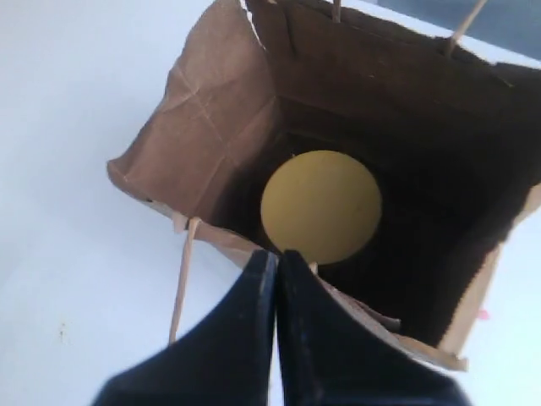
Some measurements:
For this image, is the spot at [321, 219] less than 60 centimeters away from the camera? Return JSON.
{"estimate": true}
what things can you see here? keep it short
a brown paper bag with handles, a round yellowish thing, a white surface
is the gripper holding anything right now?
no, nothing visible
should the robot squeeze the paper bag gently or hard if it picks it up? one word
gently
